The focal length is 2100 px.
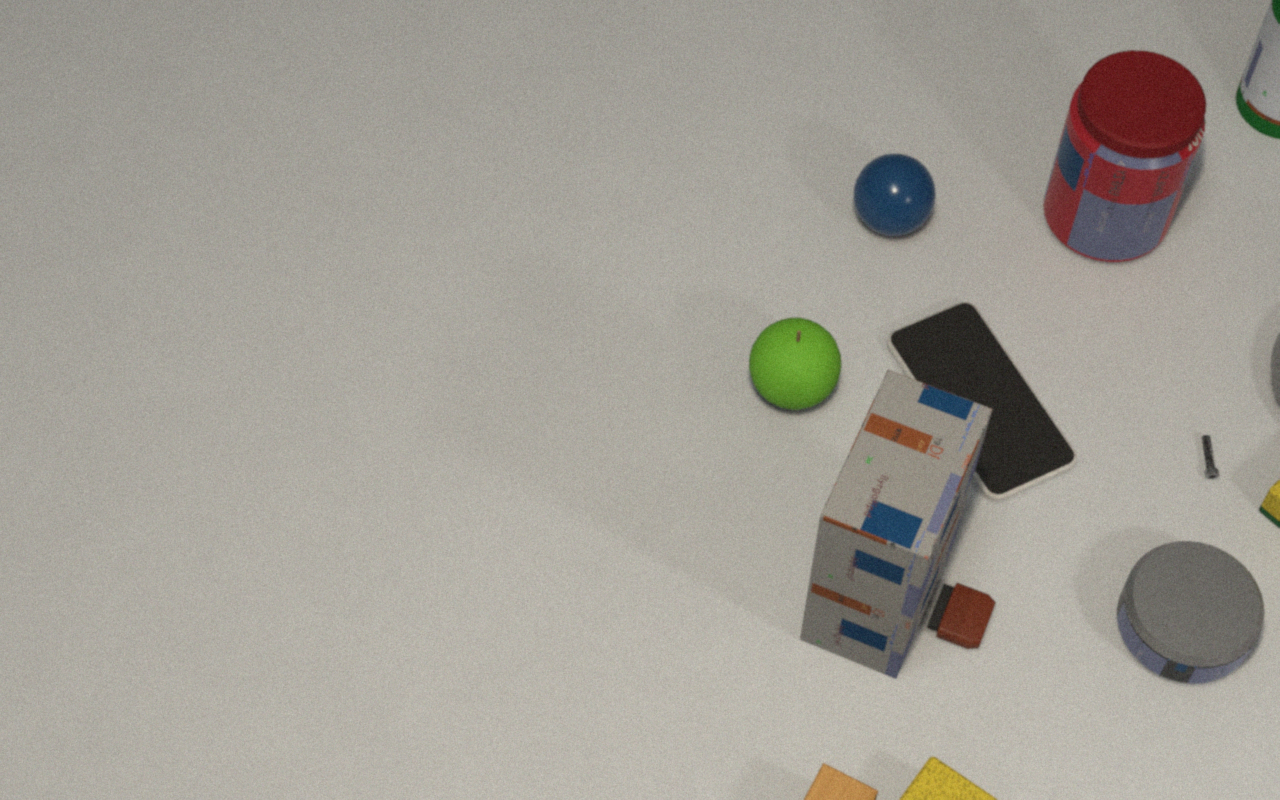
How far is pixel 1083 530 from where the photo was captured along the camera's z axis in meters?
1.35

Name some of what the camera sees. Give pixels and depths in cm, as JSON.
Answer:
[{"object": "phone", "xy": [995, 382], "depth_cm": 139.7}, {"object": "jar", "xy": [1124, 155], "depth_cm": 136.0}]

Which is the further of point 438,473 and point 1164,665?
point 438,473

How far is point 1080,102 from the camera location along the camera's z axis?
1368 mm

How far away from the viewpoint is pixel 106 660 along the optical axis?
4.266ft

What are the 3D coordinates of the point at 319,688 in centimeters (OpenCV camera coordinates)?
(-19.7, 17.8, 129.1)

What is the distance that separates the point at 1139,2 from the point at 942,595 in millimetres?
532

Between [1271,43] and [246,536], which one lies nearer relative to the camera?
[246,536]

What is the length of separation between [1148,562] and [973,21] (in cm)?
47.4

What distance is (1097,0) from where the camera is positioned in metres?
1.58

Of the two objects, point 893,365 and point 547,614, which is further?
point 893,365

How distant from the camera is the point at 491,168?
1.50 m

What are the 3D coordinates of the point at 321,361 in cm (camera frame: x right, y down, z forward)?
(-21.5, -2.6, 141.3)

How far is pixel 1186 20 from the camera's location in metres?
1.57

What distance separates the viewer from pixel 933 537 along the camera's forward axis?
115.9 cm

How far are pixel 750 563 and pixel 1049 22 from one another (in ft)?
1.67

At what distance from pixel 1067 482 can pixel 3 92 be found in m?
0.81

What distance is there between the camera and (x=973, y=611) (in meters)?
1.31
